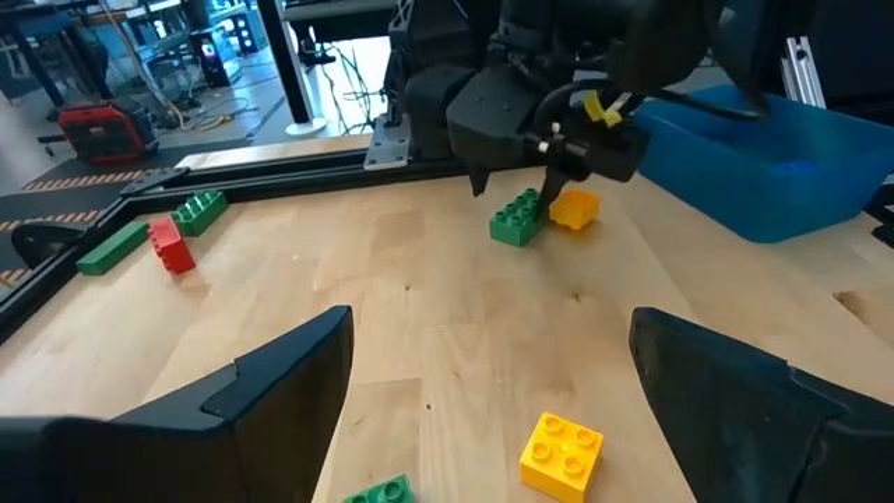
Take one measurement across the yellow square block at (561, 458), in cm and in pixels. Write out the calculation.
True size ≈ 3.3 cm
Edge pixels: (525, 444), (594, 472)
Apparent size = √((594 − 525)² + (472 − 444)²) = 74 px
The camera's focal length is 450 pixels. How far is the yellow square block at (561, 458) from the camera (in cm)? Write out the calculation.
Depth = focal length × true size / apparent size = 450 × 3.3 / 74 = 20.1 cm
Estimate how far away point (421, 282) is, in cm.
36.7
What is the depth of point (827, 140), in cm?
39.6
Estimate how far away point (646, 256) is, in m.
0.360
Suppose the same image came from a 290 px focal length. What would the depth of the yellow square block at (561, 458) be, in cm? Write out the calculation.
Depth = focal length × true size / apparent size = 290 × 3.3 / 74 = 12.9 cm
